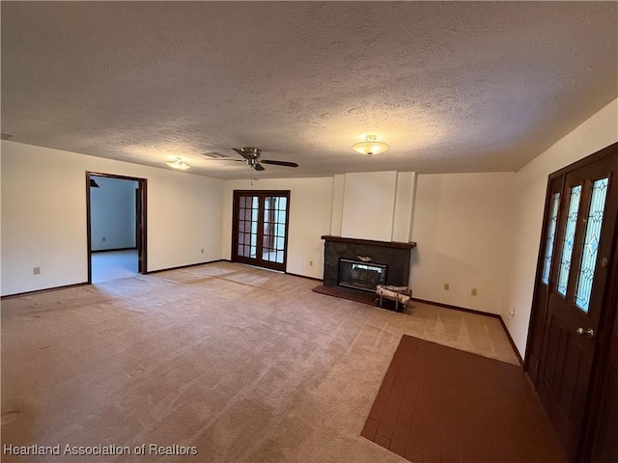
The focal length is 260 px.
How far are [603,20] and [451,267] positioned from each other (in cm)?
390

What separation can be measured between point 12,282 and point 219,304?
297cm

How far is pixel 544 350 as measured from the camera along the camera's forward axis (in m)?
2.23

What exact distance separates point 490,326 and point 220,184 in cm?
654

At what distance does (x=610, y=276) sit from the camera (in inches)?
56.3

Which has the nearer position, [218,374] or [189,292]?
[218,374]

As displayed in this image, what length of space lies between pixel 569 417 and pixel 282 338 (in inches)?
95.3

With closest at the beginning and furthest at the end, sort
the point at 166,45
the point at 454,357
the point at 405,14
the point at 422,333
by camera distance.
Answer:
the point at 405,14, the point at 166,45, the point at 454,357, the point at 422,333

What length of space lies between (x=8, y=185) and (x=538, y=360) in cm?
669

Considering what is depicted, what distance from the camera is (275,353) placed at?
8.77ft

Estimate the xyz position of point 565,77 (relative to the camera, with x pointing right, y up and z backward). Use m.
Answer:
(1.36, 0.82, -1.36)

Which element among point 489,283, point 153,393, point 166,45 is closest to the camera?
point 166,45

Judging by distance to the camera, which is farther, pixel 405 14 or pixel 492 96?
pixel 492 96

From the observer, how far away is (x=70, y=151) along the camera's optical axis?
4.11 meters

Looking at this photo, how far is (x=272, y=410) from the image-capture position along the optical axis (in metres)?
1.92

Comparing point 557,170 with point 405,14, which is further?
point 557,170

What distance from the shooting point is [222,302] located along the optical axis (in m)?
4.02

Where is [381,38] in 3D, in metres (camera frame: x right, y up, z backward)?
(0.32, 0.85, -1.12)

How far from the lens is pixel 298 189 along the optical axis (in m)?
5.92

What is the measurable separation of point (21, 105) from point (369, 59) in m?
2.82

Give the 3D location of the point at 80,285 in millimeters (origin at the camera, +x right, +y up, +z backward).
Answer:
(-3949, -927, -4414)

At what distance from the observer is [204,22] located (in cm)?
108

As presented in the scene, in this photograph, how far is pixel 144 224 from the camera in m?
5.24
